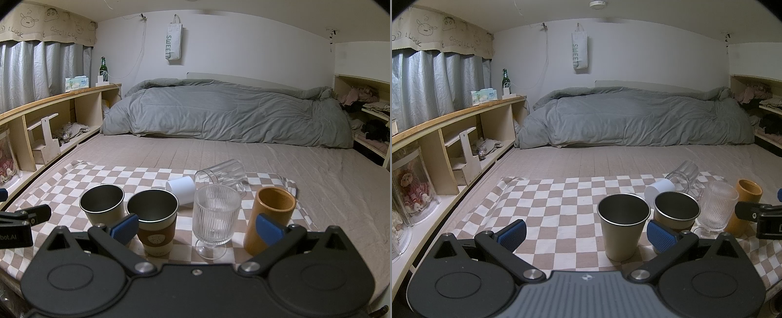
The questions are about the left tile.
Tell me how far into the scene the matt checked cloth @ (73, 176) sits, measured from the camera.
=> 510 mm
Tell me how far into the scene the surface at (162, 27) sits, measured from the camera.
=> 1119 mm
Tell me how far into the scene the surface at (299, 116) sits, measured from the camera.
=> 1159 mm
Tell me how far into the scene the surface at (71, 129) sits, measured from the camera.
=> 893 mm
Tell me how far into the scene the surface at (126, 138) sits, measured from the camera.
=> 1050 mm
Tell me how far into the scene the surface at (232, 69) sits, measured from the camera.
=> 1301 mm
